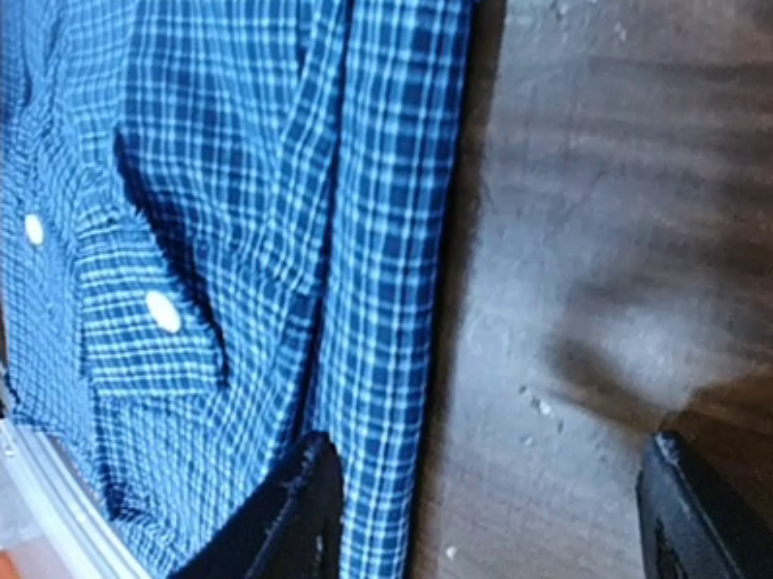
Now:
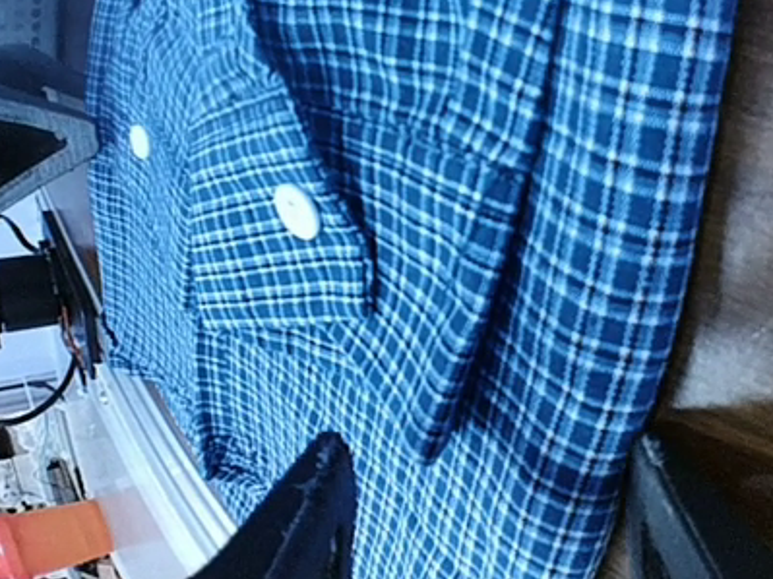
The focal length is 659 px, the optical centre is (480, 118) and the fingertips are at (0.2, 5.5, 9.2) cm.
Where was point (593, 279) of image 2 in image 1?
[360, 377]
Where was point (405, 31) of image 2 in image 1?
[233, 184]
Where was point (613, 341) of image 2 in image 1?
[377, 418]
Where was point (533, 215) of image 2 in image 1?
[324, 327]
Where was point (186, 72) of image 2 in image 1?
[72, 180]
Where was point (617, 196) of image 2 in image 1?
[368, 324]
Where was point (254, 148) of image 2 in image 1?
[129, 262]
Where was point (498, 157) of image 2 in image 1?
[297, 287]
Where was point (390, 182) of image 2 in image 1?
[229, 295]
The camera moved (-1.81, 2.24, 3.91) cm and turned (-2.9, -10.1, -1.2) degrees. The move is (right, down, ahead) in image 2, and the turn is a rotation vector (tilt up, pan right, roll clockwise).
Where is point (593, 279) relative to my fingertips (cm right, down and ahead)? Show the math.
Same point in image 1: (360, 377)
Lens distortion: too large to triangulate
Estimated depth ≈ 8.7 cm
Right of the camera = (x - centre x) · depth / focal length = (593 - 480) · 8.7 / 659 = 1.5 cm
Down from the camera = (y - centre y) · depth / focal length = (279 - 118) · 8.7 / 659 = 2.1 cm
From the fingertips = (right, down, depth) - fingertips = (1.5, 2.1, 8.7) - (0.2, 5.5, 9.2) = (1.3, -3.4, -0.5) cm
Is that point where the fingertips would close? no
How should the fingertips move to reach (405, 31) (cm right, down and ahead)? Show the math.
Same point in image 1: (233, 184)
Lens distortion: small
Corrected for the turn = (233, 184) rotated by (2.9, 10.1, 1.2) degrees = (358, 144)
Parallax in y = 144 - 31 = 113 px
Pixels from centre = 144 - 118 = 26 px
Depth = (focal length · move down - pixels from centre · move ahead) / parallax = (659 · 2.24 - 26 · 3.91) / 113 = (1476.16 - 101.66) / 113 = 1374.5 / 113 = 12.2 cm
Right of the camera = (x - centre x) · depth / focal length = (405 - 480) · 12.2 / 659 = -1.4 cm
Down from the camera = (y - centre y) · depth / focal length = (31 - 118) · 12.2 / 659 = -1.6 cm
From the fingertips = (right, down, depth) - fingertips = (-1.4, -1.6, 12.2) - (0.2, 5.5, 9.2) = (-1.6, -7.1, 3.0) cm
Is that point where the fingertips would close? no
